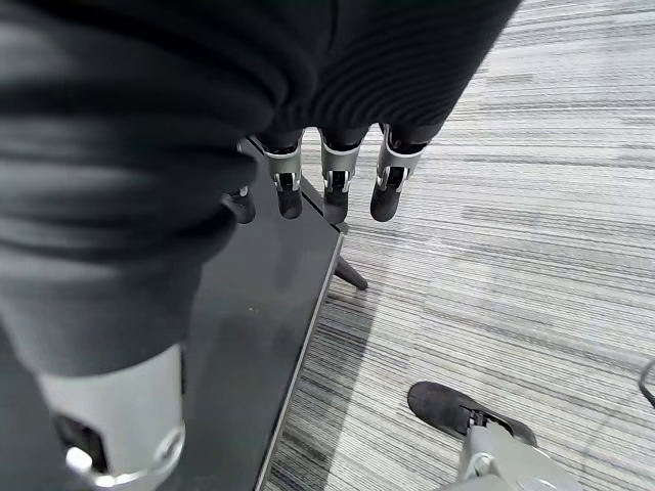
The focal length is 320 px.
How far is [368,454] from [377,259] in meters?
0.367

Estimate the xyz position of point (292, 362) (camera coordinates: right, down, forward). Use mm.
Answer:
(-26, 132, 419)

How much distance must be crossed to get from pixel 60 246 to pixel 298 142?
0.110 meters

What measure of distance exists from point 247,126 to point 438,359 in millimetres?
595

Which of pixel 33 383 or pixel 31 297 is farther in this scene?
pixel 33 383

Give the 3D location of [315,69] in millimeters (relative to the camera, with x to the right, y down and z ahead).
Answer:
(1, -39, 66)

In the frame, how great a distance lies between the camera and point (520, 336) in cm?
52.6

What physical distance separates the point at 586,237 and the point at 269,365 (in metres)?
0.545

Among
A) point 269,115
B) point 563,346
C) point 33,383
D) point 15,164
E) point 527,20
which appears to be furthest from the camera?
point 527,20

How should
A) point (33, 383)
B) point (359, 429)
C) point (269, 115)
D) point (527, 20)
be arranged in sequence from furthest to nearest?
point (527, 20), point (359, 429), point (33, 383), point (269, 115)

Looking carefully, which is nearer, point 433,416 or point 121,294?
point 121,294

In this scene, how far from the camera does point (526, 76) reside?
0.666 m

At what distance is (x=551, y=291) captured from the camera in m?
0.527

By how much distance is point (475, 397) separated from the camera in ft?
1.738

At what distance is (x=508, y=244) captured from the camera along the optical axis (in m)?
0.580

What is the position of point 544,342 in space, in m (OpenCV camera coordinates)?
(0.365, 0.127, 0.509)

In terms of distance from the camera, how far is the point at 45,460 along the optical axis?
0.197 m

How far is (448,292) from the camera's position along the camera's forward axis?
0.599m

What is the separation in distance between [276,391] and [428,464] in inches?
12.53

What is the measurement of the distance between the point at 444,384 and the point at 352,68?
0.589 metres

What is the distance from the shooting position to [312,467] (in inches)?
23.90

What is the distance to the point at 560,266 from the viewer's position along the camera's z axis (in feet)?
1.747

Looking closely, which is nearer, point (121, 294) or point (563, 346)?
point (121, 294)
